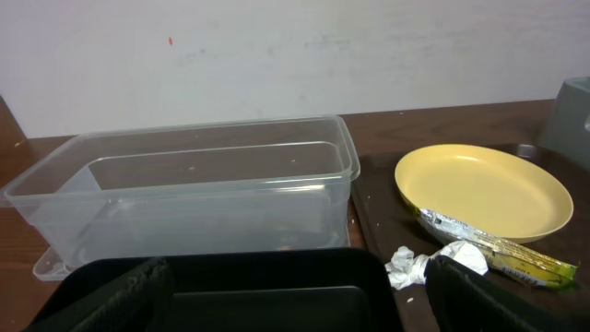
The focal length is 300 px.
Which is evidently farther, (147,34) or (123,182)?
(147,34)

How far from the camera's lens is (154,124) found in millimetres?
598

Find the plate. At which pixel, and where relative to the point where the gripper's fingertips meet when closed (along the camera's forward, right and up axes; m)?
[484, 188], offset (0.274, 0.234, 0.007)

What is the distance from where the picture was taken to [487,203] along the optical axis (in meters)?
0.35

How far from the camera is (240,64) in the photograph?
1.782 ft

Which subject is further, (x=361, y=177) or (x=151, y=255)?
(x=361, y=177)

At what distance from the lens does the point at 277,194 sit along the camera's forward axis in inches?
9.96

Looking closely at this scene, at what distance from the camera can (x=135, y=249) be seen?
0.950ft

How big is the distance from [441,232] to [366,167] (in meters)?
0.17

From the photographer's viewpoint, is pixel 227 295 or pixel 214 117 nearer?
pixel 227 295

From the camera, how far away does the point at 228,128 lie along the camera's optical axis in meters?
0.35

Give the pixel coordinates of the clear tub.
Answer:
(185, 195)

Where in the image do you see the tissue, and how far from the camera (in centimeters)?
[406,266], 26.2 centimeters

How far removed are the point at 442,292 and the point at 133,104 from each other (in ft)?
2.06

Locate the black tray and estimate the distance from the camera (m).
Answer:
(277, 286), 0.271 m

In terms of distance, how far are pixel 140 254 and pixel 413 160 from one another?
1.133ft

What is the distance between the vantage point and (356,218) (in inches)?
13.64

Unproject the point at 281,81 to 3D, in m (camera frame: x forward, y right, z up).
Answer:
(0.564, -0.030, 0.160)

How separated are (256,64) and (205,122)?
0.16 m

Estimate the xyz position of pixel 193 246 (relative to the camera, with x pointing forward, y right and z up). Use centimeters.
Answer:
(28.8, -10.1, -7.7)

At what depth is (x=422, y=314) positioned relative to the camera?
0.794ft
